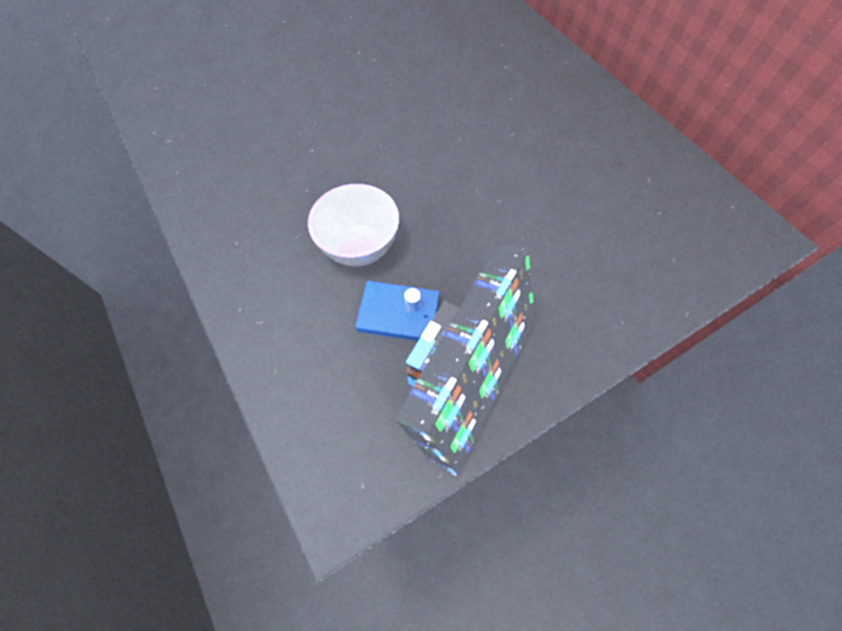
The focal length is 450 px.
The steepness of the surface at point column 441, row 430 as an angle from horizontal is 73 deg.
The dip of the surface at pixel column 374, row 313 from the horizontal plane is 0 deg.
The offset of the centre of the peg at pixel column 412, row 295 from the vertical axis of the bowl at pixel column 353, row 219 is 0.100 meters.
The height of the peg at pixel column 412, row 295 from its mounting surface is 0.023 meters.
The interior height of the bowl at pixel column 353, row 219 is 0.044 meters.
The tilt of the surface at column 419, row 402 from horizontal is 17 deg.
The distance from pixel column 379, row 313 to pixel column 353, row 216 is 0.123 meters.
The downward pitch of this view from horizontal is 64 deg.
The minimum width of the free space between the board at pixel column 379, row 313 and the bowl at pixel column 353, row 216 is 0.017 meters.
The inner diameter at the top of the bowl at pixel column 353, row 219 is 0.085 meters.
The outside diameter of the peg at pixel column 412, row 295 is 0.014 meters.
